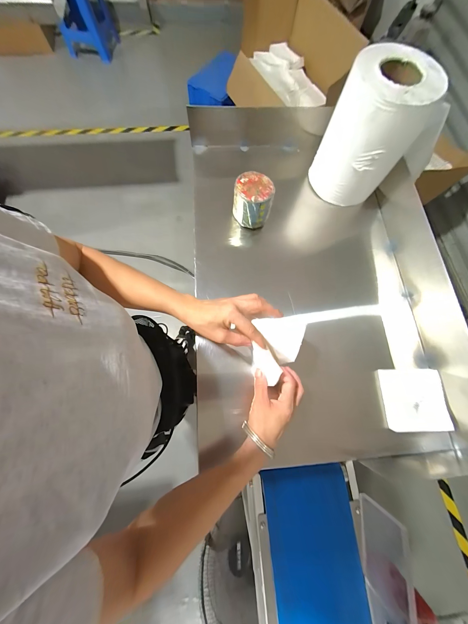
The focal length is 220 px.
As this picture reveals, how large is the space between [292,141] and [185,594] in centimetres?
187.8

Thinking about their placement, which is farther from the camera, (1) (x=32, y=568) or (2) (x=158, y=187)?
(2) (x=158, y=187)

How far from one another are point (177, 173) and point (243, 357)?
69.76 inches

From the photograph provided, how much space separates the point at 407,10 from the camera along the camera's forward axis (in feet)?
5.141

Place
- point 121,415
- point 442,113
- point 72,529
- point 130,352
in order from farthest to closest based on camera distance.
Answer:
point 442,113
point 130,352
point 121,415
point 72,529

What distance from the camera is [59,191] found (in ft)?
5.403

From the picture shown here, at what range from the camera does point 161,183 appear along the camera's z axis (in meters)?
1.741

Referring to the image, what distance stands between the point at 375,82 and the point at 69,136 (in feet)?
7.867

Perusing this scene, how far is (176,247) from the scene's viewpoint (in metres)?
1.659

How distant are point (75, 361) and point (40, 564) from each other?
0.132 metres

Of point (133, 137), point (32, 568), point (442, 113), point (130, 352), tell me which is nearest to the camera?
point (32, 568)

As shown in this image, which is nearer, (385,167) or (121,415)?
(121,415)

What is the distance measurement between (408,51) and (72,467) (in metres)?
0.799

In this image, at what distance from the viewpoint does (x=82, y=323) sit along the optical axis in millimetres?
217

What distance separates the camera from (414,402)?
44.6 centimetres

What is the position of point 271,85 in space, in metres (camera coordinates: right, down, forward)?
(0.255, -1.536, 1.510)

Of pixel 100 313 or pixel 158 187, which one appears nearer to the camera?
pixel 100 313

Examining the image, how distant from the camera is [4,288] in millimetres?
171

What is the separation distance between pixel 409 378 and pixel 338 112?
59.3 centimetres

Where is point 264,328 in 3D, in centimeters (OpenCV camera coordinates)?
(5.1, 3.0, 37.6)

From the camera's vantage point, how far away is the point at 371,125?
415 mm

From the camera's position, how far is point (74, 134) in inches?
72.79

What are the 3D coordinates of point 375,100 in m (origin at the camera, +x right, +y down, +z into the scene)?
(0.244, -0.365, 0.385)
